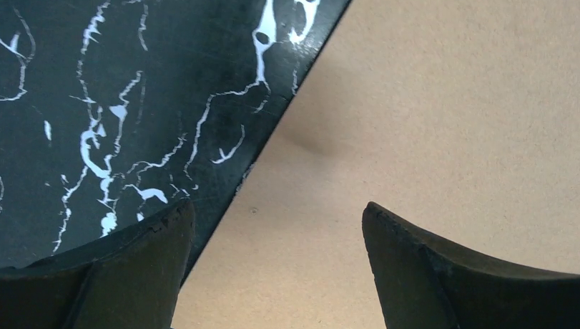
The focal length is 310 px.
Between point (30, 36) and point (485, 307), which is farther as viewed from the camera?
point (30, 36)

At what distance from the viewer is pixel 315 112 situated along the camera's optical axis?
16.7cm

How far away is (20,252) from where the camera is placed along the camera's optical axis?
18.5 centimetres

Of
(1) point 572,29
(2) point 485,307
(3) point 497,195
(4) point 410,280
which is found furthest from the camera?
(3) point 497,195

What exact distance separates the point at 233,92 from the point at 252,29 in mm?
32

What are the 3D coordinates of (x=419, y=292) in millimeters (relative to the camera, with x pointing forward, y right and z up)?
(90, 38, -37)

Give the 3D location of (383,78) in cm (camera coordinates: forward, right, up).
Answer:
(16.3, 4.9, 4.5)

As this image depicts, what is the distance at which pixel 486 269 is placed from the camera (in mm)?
70

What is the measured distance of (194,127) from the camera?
164 mm

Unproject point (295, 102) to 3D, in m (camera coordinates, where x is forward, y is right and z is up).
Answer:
(0.163, 0.003, 0.033)

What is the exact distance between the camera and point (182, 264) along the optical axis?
0.13 metres

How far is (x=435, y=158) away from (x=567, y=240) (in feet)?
0.43

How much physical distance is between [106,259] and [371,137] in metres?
0.14

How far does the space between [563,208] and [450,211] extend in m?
0.08

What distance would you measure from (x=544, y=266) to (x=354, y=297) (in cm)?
14.5

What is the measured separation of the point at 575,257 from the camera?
0.23 m

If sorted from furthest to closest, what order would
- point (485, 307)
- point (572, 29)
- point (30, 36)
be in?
point (572, 29) > point (30, 36) > point (485, 307)

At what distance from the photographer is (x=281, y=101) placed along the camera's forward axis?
0.534ft

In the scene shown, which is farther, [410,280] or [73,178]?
[73,178]

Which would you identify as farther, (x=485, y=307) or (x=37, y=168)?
(x=37, y=168)

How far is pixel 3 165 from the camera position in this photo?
16.2 cm

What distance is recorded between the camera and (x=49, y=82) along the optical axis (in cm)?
14.7

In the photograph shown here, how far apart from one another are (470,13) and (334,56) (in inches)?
2.75
